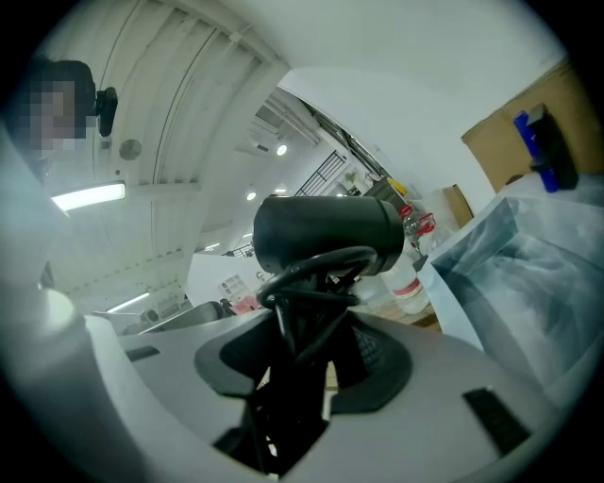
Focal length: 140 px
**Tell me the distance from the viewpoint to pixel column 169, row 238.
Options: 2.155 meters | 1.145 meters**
2.155 meters

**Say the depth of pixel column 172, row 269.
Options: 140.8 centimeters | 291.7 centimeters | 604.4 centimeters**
291.7 centimeters

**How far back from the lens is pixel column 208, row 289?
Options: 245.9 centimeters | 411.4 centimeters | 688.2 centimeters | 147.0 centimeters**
411.4 centimeters

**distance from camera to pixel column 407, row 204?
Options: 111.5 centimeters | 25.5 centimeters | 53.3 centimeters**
111.5 centimeters

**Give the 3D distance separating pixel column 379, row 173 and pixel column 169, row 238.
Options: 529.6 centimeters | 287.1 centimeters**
529.6 centimeters

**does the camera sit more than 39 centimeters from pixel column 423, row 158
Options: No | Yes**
Yes

